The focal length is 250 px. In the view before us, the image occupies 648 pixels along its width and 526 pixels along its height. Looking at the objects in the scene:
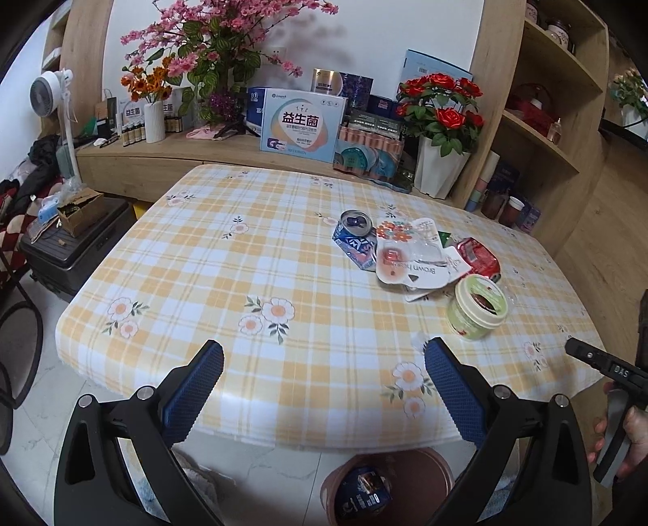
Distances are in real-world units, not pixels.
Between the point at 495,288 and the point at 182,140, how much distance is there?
117.8 centimetres

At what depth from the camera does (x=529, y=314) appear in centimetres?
37.0

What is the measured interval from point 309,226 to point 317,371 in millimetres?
264

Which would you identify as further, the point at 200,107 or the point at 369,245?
the point at 200,107

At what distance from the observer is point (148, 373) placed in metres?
0.198

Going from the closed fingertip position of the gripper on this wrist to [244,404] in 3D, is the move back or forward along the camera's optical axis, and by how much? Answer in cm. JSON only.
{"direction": "forward", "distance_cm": 7.5}

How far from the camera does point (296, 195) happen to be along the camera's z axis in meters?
0.515

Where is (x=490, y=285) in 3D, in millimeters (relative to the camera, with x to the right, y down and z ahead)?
(241, 24, 300)

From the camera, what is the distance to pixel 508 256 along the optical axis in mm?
521

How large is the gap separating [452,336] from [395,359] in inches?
4.09

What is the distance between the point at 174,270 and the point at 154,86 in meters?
1.006

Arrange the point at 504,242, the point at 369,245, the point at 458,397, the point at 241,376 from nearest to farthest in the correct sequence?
1. the point at 458,397
2. the point at 241,376
3. the point at 369,245
4. the point at 504,242

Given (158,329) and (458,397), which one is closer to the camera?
(458,397)

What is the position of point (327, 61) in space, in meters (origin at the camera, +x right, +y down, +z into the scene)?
(0.019, -0.858, 0.765)

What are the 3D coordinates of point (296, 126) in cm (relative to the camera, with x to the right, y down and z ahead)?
(-8.5, -47.3, 72.7)

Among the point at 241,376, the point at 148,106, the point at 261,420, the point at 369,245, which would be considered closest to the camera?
the point at 261,420

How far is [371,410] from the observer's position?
22.2cm

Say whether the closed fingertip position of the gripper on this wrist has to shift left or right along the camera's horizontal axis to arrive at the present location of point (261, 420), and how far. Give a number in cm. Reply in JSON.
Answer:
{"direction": "left", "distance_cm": 5.8}

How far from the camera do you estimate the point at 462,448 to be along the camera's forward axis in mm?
568

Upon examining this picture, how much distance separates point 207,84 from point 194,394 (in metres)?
1.136

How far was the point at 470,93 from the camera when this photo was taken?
503mm

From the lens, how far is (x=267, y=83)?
866mm

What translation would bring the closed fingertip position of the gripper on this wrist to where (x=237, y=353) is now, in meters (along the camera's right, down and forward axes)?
(-0.089, 0.054, 0.112)

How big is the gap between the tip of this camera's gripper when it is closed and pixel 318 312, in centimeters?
17.3

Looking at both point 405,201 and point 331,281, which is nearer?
point 331,281

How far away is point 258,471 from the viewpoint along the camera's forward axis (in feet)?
1.573

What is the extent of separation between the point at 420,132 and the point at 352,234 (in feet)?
1.539
